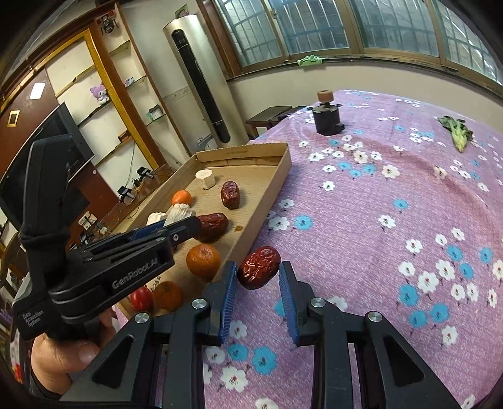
- How much is the width of the wrinkled red date seen at (259, 267)? I need it in millimetres. No need to be exact. Digits only.
= 21
- how far away is the wrinkled red date seen at (259, 267) from the brown cap seen at (325, 95)
I need it in millimetres. No need to be exact. Digits only.
= 360
- How long is the wrinkled red date seen at (259, 267) in reality? I need it in millimetres. No need to be exact. Digits only.
= 32
